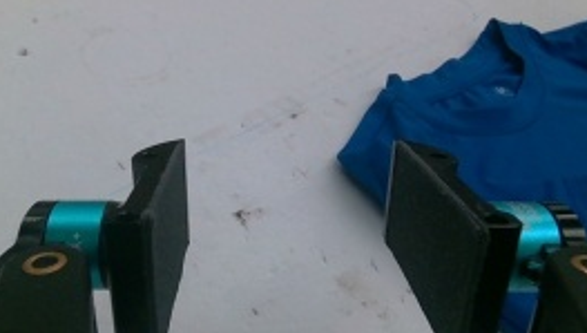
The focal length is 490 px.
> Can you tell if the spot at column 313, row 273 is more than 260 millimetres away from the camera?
no
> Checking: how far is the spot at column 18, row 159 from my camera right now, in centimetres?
20.0 centimetres
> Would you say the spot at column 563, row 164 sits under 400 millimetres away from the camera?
yes
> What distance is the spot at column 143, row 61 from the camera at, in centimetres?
26.8 centimetres
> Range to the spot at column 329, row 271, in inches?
7.7 inches
